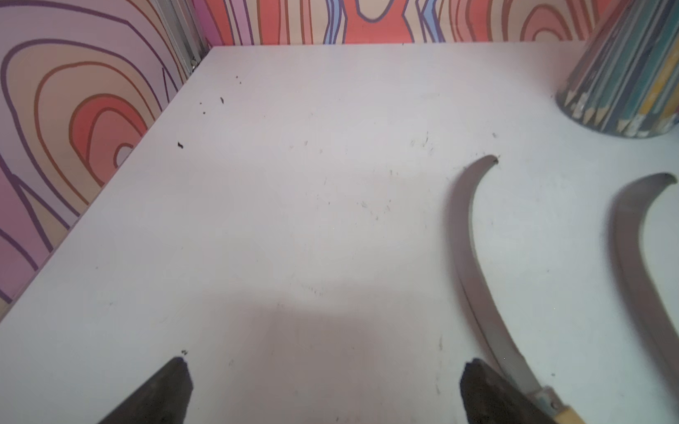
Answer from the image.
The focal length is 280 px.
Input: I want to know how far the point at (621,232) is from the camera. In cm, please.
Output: 18.9 cm
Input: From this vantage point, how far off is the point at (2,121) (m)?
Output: 0.207 m
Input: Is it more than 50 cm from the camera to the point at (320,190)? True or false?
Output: false
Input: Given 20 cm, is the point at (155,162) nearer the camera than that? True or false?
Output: false
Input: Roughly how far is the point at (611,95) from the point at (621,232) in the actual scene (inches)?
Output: 4.3 in
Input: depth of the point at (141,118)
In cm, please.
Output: 33.9 cm
